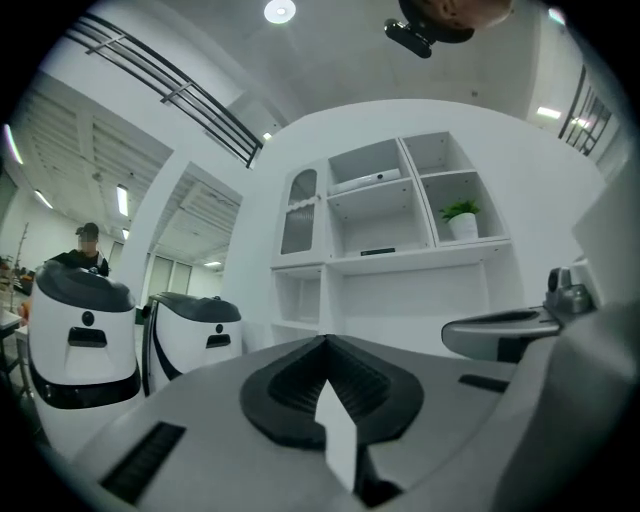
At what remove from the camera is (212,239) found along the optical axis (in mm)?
3346

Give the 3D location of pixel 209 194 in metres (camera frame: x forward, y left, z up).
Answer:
(1.946, 1.789, 1.007)

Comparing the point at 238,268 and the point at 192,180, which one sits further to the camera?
the point at 192,180

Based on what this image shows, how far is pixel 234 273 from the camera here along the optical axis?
1.32m

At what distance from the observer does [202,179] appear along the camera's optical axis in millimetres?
1402

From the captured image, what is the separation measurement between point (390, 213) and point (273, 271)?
67.7 cm

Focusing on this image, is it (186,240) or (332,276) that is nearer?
(332,276)

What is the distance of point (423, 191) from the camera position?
48.9 cm

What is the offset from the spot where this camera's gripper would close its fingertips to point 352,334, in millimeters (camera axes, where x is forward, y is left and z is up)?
(577, -136, -321)

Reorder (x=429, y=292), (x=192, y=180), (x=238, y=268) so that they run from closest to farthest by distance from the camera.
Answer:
(x=429, y=292)
(x=238, y=268)
(x=192, y=180)

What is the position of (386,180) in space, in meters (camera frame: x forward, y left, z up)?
(0.573, -0.269, 0.331)

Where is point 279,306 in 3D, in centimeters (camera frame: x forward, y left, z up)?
(70.3, 21.3, -23.6)

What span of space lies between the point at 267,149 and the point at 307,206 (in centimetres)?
204.0

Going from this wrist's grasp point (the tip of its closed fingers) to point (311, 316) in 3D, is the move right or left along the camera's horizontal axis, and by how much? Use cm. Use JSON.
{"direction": "left", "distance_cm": 7.2}

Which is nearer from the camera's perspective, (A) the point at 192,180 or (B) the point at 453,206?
(B) the point at 453,206

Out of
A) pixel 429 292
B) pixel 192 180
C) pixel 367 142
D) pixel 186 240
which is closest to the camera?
pixel 429 292

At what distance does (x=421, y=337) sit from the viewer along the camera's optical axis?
54.5 cm

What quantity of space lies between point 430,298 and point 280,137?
2676 mm

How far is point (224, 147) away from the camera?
1653 mm

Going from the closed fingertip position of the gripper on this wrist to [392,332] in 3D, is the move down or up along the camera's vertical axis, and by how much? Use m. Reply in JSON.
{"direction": "down", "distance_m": 0.284}

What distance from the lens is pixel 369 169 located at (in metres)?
0.81

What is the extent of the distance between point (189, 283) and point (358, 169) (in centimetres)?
645.2

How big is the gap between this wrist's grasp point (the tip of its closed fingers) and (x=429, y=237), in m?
0.49

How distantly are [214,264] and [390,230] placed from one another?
5903mm

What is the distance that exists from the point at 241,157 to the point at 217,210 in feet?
3.41

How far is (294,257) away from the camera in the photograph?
26.14 inches

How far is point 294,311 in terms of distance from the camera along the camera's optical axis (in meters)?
0.80
